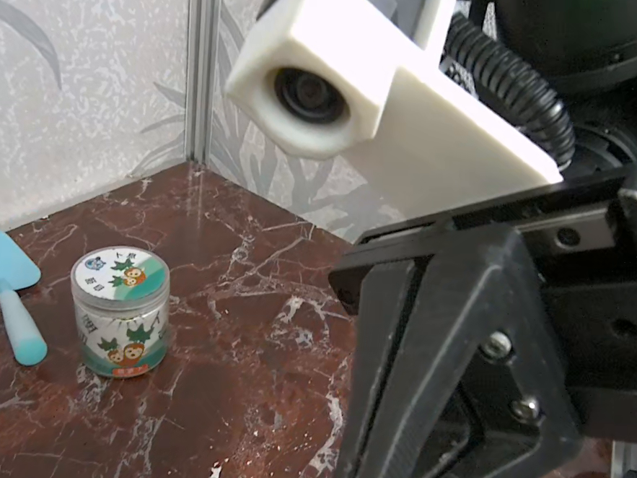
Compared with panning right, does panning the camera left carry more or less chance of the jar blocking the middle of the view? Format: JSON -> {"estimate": "more"}
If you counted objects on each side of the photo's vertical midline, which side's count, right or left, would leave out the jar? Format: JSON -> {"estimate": "right"}
